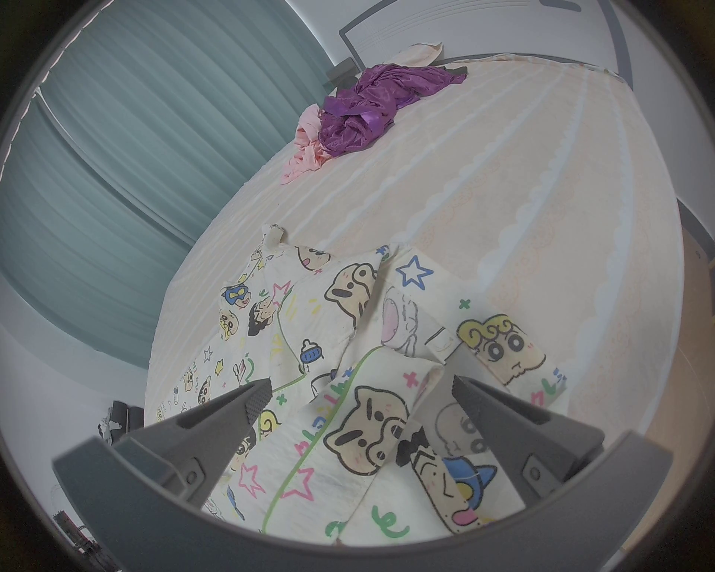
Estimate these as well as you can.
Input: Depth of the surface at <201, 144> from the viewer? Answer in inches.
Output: 34.5 inches
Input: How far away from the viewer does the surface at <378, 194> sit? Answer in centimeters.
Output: 21.5 centimeters
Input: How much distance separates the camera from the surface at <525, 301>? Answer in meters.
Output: 0.093 meters
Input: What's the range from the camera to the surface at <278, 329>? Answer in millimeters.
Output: 176 millimeters
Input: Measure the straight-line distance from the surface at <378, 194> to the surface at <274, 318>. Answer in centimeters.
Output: 18.4 centimeters
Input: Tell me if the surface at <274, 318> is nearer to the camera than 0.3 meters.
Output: yes
